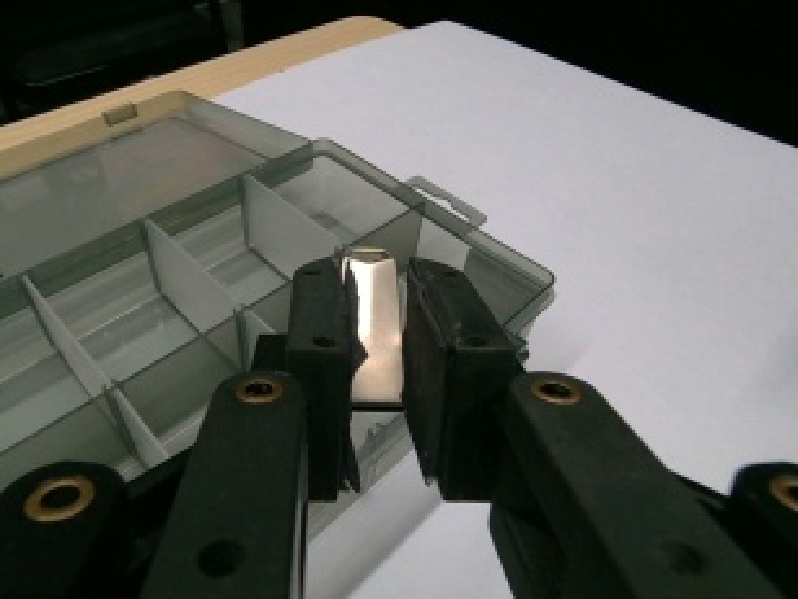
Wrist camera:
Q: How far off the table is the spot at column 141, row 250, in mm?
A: approximately 27mm
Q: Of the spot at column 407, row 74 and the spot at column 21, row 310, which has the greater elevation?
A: the spot at column 21, row 310
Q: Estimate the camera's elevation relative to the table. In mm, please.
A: approximately 181mm
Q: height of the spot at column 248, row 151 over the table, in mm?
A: approximately 19mm
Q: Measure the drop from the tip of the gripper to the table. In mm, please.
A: approximately 94mm
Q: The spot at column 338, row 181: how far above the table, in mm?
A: approximately 26mm
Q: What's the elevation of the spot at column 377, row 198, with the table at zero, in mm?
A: approximately 30mm
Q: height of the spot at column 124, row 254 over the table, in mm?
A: approximately 29mm
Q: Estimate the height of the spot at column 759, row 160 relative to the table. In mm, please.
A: approximately 0mm
